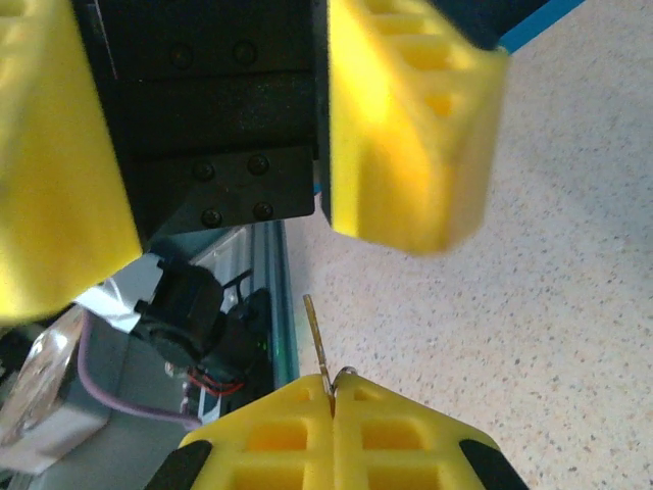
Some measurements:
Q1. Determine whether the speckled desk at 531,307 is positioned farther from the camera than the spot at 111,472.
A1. no

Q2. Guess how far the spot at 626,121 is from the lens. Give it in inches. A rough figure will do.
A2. Somewhere near 14 in.

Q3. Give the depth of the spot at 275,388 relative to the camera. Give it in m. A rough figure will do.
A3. Its depth is about 0.42 m.

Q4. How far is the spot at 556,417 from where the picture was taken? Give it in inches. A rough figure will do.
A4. I'd estimate 10 in.

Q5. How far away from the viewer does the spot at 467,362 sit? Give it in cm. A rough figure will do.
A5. That's 31 cm.

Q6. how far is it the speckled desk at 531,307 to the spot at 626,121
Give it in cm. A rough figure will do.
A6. That's roughly 20 cm.

